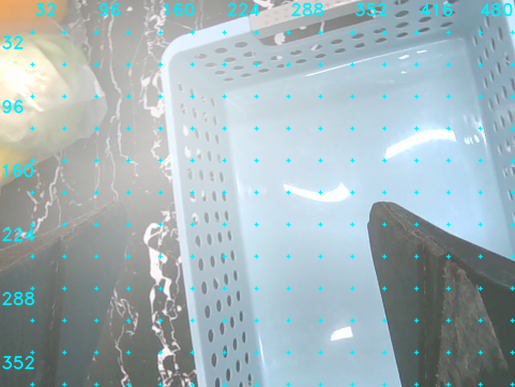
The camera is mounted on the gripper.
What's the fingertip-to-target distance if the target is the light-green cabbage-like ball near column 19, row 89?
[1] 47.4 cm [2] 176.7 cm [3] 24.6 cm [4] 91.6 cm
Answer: 3
